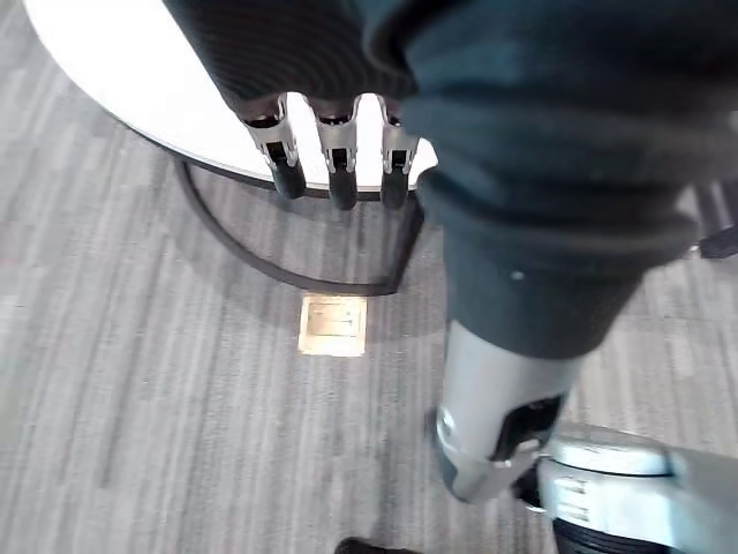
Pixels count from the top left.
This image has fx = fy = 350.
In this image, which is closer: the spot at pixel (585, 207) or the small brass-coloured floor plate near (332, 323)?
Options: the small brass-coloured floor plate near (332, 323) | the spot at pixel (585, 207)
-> the spot at pixel (585, 207)
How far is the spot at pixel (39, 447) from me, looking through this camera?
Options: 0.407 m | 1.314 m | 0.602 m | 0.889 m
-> 0.602 m
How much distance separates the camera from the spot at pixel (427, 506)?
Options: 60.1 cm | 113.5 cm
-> 60.1 cm
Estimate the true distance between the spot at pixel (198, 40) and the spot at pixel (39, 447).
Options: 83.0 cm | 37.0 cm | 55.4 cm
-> 83.0 cm
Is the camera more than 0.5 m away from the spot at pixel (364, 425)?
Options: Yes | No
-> Yes
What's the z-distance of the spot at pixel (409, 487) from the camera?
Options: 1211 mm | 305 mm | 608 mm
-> 608 mm
